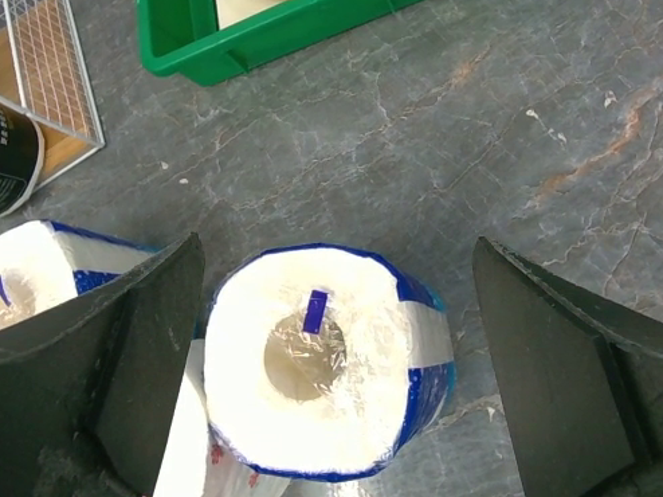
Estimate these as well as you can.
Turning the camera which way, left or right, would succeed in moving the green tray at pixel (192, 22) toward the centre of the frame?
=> left
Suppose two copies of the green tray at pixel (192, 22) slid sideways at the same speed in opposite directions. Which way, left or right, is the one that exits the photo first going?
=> left
